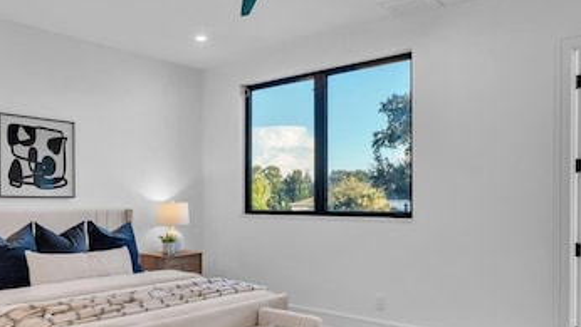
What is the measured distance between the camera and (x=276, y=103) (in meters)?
5.77

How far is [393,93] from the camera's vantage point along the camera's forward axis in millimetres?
4966

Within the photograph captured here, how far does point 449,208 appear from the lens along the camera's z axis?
14.6ft

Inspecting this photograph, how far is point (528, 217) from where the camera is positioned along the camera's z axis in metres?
4.11

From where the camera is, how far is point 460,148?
4452mm

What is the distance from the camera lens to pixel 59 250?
3.93 m

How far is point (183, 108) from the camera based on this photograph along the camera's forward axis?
19.7ft

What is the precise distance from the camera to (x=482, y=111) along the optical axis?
4.38 metres

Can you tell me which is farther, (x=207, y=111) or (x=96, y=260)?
(x=207, y=111)

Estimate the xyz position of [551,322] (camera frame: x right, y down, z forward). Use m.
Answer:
(1.85, 1.16, 3.96)

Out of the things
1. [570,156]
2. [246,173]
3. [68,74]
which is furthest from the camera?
[246,173]

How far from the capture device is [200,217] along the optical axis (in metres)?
6.14

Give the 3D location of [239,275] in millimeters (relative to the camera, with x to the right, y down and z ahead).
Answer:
(-587, 1268, 5732)

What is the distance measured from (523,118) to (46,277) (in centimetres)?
376

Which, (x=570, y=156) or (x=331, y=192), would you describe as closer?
(x=570, y=156)

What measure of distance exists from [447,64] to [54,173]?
3563 millimetres

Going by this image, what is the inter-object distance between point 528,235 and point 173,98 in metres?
3.79

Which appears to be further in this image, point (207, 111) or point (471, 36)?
point (207, 111)

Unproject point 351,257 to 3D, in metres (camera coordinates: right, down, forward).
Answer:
(0.55, 0.89, 4.95)

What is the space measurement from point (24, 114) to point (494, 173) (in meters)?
3.95

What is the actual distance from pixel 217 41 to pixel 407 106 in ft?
6.30

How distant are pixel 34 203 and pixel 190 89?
2388 mm

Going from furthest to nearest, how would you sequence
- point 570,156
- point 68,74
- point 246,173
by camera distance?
point 246,173 → point 68,74 → point 570,156
